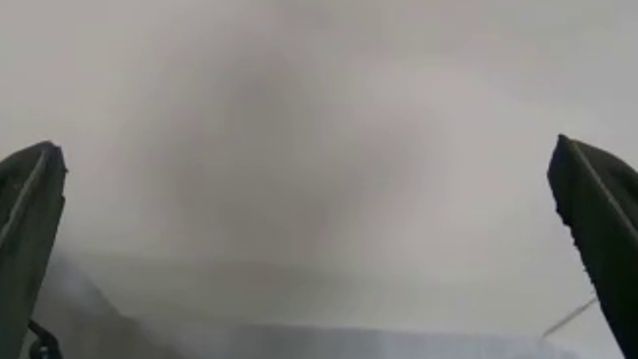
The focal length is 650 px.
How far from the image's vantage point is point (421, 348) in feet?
2.41

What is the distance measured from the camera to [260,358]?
28.54 inches

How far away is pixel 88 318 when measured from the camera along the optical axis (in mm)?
743

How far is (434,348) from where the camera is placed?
0.73 metres

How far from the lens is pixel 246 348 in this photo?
2.392 ft
